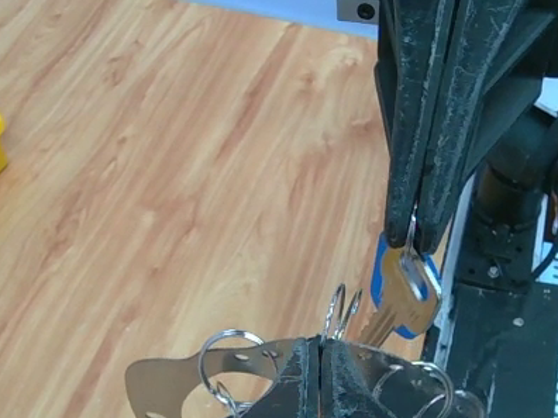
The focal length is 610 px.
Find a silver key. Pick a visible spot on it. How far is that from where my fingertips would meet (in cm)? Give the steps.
Where the fingertips would meet: pixel (319, 353), depth ≈ 14.9 cm
Silver key: pixel (407, 310), depth ≈ 15.9 cm
Forward = object depth − fingertip depth = 15.9 − 14.9 = 1.0 cm
Right of the fingertips ≈ 2.3 cm
Down from the fingertips ≈ -1.0 cm
Straight-line distance = √(forward² + right² + down²) = √(1.0² + 2.3² + (-1.0)²) = 2.7 cm
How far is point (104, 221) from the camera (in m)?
0.61
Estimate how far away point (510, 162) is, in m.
0.52
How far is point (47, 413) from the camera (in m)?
0.50
